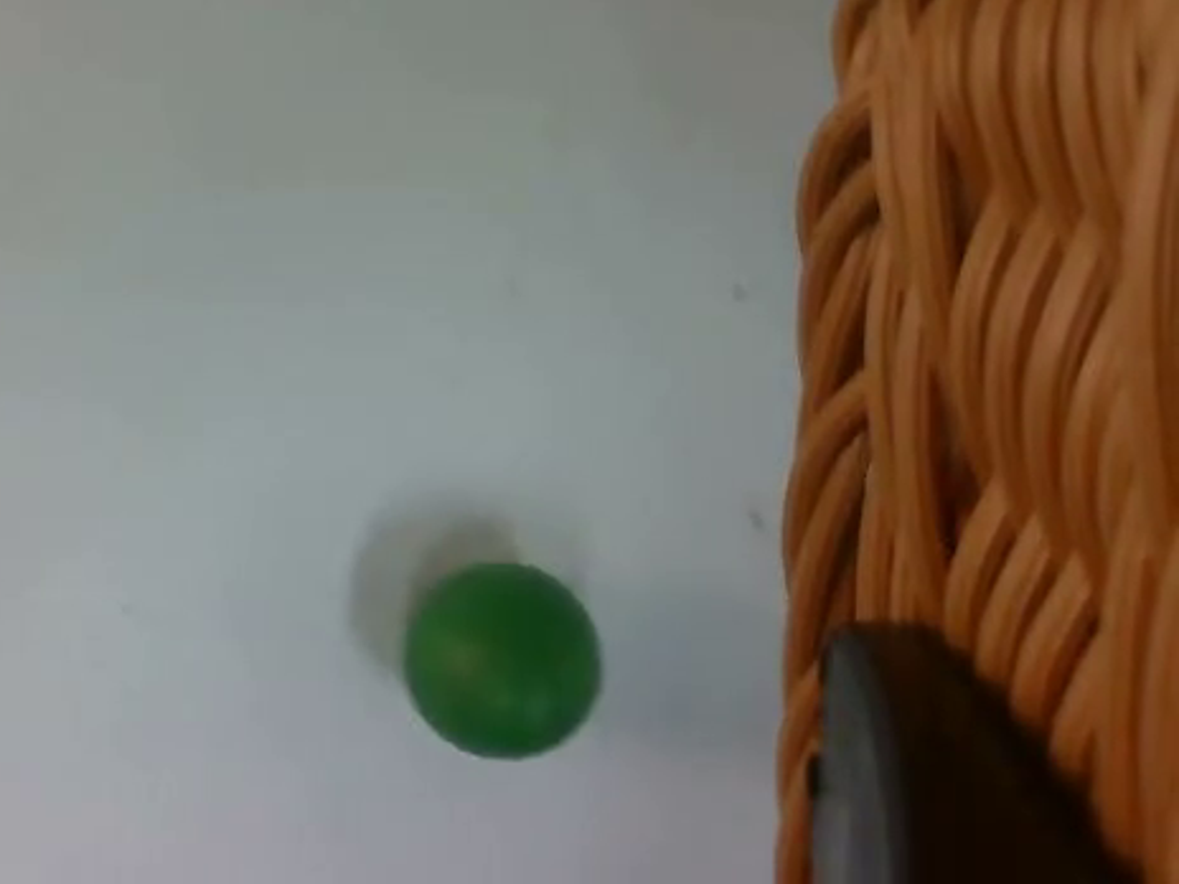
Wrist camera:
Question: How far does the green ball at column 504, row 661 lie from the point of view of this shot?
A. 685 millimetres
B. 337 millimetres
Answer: B

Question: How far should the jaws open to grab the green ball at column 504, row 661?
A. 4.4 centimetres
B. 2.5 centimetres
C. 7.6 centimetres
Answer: A

